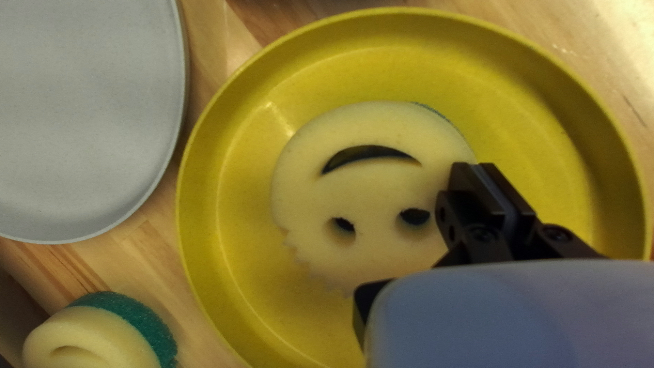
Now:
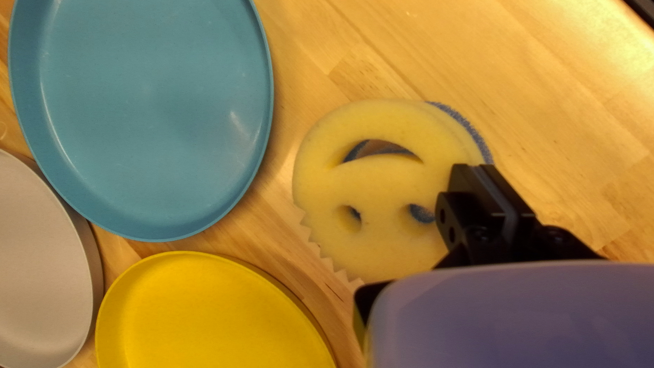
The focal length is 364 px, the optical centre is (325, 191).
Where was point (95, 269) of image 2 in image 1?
[189, 58]
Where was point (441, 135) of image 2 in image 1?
moved
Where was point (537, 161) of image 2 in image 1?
out of view
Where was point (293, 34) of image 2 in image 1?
out of view
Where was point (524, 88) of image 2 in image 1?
out of view
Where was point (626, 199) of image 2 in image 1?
out of view
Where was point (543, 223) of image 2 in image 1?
on the gripper
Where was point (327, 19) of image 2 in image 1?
out of view
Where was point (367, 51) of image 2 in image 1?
out of view
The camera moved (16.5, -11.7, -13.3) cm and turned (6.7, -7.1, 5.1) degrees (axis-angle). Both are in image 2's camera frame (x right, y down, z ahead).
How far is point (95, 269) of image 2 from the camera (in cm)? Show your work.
Same point in image 1: (189, 58)
Lens distortion: small
Without the rotation = (189, 58) rotated by (-6.7, 7.1, -5.1) degrees = (233, 118)
Parallax in y = 118 − 269 = -151 px
Pixels from centre = 118 − 191 = -73 px
Depth = (focal length × move down − pixels from centre × move ahead) / parallax = (364 × (-11.7) − (-73) × (-13.3)) / (-151) = (-4258.8 − 970.9) / (-151) = -5229.7 / (-151) = 34.6 cm
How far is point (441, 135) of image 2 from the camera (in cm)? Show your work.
Same point in image 1: it moved, so can't triangulate
Depth ≈ 15.9 cm
